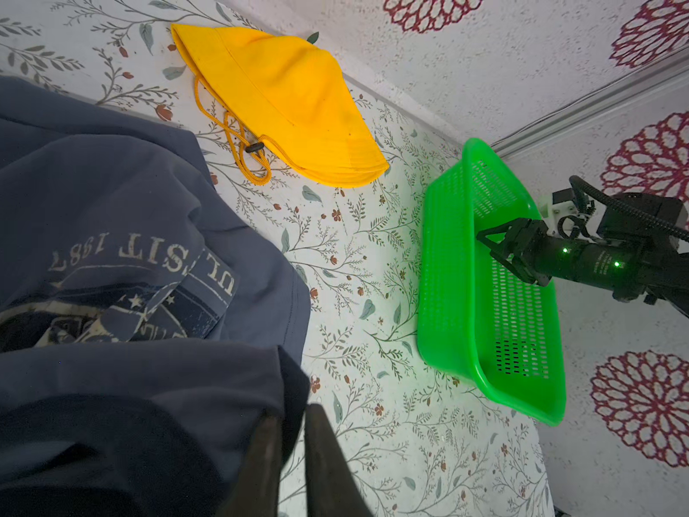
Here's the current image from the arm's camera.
Point (482, 473) and point (12, 204): distance? (Unit: cm)
Answer: 63.7
Estimate how far from the lens point (634, 247) is. (Unit: cm)
Answer: 43.5
Point (406, 501) closer than 20 centimeters to the lens? Yes or no?
Answer: no
Of point (12, 204) and point (602, 50), which sits deeper in the scene?
Answer: point (602, 50)
If you measured straight from point (406, 501) to point (634, 247) with a ruler, what would you get? (Unit: cm)
Answer: 41.3
What's the z-distance of point (482, 473) from the camera? (Unit: cm)
Answer: 48.8
Which one is more in the foreground, point (190, 263) or point (206, 82)?
Answer: point (190, 263)
